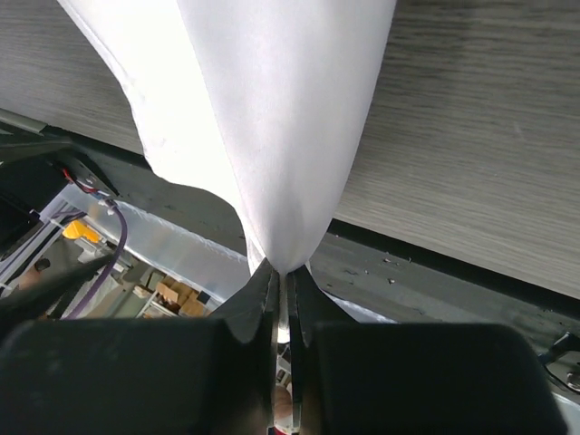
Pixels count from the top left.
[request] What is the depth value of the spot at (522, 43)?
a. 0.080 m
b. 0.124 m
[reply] a. 0.080 m
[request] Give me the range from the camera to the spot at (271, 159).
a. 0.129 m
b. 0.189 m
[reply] a. 0.129 m
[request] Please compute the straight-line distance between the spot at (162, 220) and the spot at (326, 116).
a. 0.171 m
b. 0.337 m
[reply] b. 0.337 m
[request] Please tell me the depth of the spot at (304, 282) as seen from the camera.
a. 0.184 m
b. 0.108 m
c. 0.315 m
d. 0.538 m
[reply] b. 0.108 m
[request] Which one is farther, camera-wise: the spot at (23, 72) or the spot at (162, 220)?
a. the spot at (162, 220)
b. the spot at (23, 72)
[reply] a. the spot at (162, 220)
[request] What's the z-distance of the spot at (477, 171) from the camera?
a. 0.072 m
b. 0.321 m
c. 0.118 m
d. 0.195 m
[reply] c. 0.118 m
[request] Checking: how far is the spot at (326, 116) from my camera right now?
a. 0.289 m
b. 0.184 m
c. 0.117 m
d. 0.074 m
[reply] c. 0.117 m
